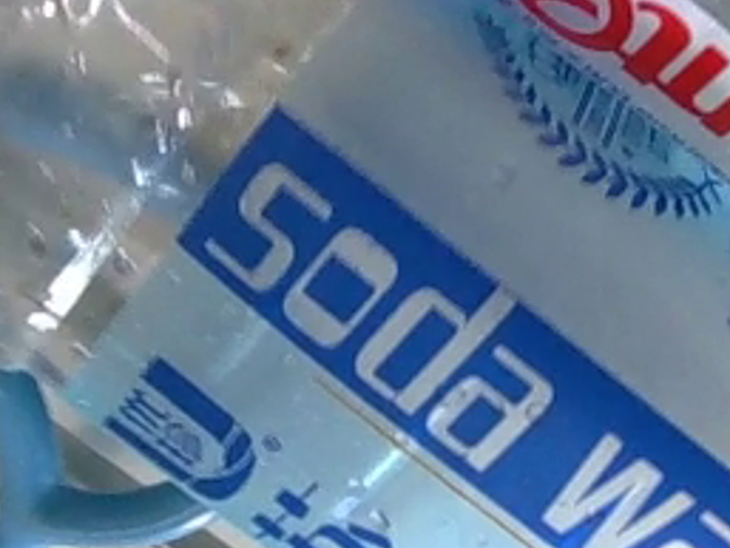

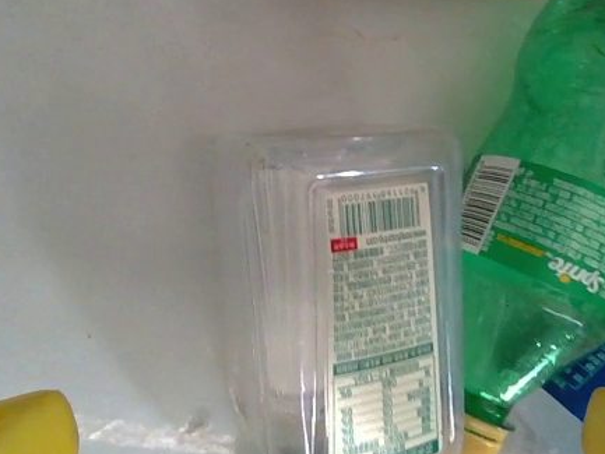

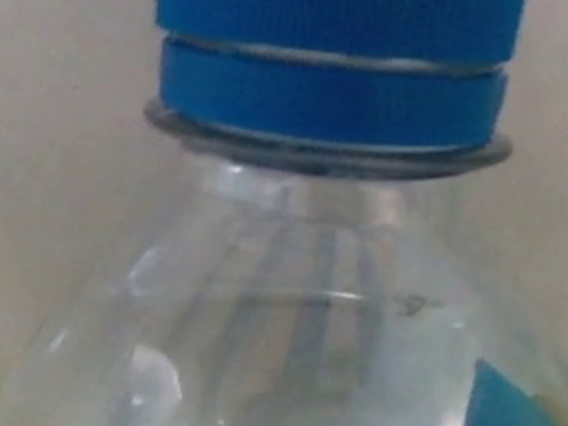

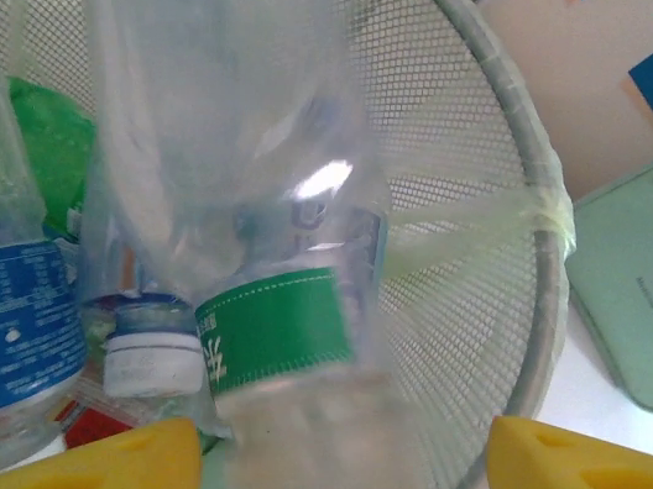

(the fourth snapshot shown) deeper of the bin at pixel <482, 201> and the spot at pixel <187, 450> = bin at pixel <482, 201>
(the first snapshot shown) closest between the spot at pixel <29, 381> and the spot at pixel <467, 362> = spot at pixel <467, 362>
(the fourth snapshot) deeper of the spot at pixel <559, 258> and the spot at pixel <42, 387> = spot at pixel <559, 258>
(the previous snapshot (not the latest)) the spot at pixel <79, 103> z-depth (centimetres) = 9.5
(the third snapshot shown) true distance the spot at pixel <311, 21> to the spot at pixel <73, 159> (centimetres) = 4.6
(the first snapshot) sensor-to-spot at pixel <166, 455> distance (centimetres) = 10.4
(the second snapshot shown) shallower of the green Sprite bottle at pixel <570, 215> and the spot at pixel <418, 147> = green Sprite bottle at pixel <570, 215>
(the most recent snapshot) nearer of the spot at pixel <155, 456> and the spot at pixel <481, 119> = spot at pixel <155, 456>
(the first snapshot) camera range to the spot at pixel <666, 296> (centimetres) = 8.8
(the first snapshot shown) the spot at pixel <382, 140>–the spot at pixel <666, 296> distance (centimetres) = 2.6
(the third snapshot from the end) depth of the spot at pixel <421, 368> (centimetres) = 13.2
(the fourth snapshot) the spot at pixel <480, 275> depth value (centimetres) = 18.2
